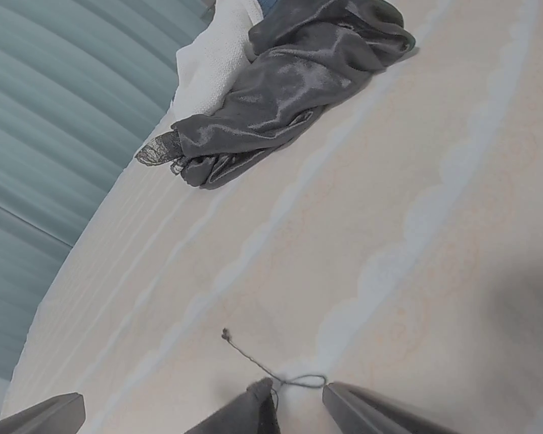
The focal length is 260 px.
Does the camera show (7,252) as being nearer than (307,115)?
No

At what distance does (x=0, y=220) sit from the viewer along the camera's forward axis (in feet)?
3.316

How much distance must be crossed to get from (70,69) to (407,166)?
1.581m

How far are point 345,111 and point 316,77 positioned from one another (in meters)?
0.031

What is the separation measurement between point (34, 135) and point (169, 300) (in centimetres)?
152.0

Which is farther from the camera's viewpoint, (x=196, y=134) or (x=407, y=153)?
(x=196, y=134)

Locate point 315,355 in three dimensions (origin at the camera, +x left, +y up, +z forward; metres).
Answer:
(-0.019, -0.052, 0.094)

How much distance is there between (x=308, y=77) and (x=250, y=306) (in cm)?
15.7

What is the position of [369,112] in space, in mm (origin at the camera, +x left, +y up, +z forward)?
(-62, 64, 161)

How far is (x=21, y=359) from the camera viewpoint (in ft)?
2.025

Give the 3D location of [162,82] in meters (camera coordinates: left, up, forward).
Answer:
(0.546, 0.754, 1.293)

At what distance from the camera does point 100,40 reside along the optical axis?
3.476 feet

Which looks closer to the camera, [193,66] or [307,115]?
[307,115]

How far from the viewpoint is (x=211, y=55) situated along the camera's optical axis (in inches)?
9.38

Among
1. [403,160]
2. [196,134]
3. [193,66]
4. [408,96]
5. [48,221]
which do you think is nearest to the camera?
[403,160]

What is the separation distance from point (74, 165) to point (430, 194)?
1587mm

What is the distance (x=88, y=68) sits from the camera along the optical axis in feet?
3.522

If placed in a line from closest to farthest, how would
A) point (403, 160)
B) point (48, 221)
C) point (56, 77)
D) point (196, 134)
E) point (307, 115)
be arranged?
point (403, 160)
point (307, 115)
point (196, 134)
point (56, 77)
point (48, 221)

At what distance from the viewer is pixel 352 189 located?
135mm

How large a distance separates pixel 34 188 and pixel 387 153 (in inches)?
65.65

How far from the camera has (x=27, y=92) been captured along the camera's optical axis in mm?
937

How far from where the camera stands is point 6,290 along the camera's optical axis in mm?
1107

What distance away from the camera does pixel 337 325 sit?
0.097 meters
